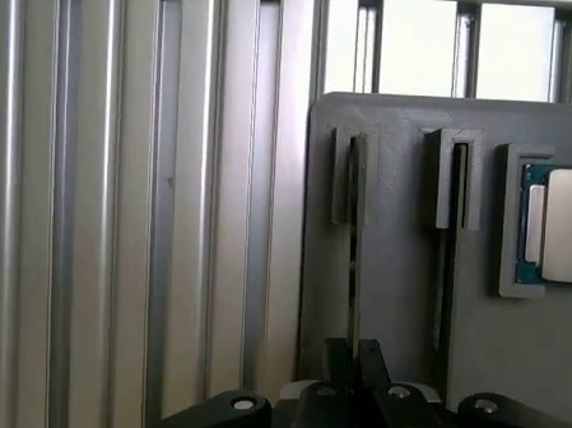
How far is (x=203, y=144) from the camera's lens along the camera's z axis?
205mm

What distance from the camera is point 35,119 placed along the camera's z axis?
0.207 m

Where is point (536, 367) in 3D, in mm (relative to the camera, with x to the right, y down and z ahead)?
(100, 61, 195)

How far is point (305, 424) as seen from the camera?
9.5 centimetres

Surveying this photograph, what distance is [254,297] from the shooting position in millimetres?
208

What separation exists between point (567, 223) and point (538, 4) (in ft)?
0.296

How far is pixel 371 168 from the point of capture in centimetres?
18.0

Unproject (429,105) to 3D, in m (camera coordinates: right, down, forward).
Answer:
(0.056, -0.043, 0.193)

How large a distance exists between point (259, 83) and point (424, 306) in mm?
112

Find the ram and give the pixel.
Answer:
(353,263)

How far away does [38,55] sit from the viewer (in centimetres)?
20.6

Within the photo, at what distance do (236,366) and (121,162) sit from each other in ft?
0.314

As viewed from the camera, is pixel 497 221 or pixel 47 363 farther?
pixel 47 363

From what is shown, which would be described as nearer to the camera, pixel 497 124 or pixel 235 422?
pixel 235 422

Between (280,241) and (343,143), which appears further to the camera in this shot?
(280,241)

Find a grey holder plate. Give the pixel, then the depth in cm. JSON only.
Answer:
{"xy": [401, 321], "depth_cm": 19.7}

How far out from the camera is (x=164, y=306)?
0.211 meters

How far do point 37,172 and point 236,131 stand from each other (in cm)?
8.3

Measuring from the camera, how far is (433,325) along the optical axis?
19.3cm
